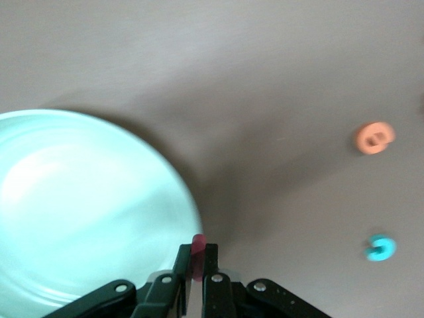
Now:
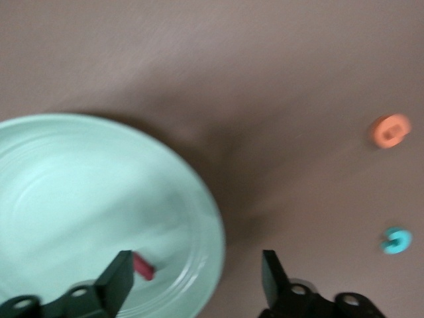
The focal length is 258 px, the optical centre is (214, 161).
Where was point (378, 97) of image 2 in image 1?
[362, 103]
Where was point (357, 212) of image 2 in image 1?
[340, 217]
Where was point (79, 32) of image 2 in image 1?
[74, 34]
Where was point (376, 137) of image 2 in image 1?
[359, 142]
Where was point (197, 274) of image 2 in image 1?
hidden
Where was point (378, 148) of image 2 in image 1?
[362, 154]
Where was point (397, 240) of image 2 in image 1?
[381, 248]
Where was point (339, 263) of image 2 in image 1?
[322, 266]
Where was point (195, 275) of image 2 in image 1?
hidden
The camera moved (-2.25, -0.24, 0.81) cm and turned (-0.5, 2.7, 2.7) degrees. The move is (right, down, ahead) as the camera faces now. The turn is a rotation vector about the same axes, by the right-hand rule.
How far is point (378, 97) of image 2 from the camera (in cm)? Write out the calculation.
Match in image 1: (362, 103)
Lens distortion: small
Without the rotation = (362, 103) rotated by (0.5, -2.7, -2.7) degrees = (344, 96)
Disparity in x = 344 − 378 = -34 px
Pixels from centre = 344 − 214 = 130 px
Depth = (focal length × move right − pixels from centre × move ahead) / disparity = (258 × (-2.25) − 130 × 0.81) / (-34) = (-580.5 − 105.3) / (-34) = -685.8 / (-34) = 20.2 cm
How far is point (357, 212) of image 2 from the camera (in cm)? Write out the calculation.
Match in image 1: (340, 217)
Lens distortion: small
Without the rotation = (340, 217) rotated by (0.5, -2.7, -2.7) degrees = (327, 208)
Disparity in x = 327 − 357 = -30 px
Pixels from centre = 327 − 214 = 113 px
Depth = (focal length × move right − pixels from centre × move ahead) / disparity = (258 × (-2.25) − 113 × 0.81) / (-30) = (-580.5 − 91.53) / (-30) = -672.03 / (-30) = 22.4 cm
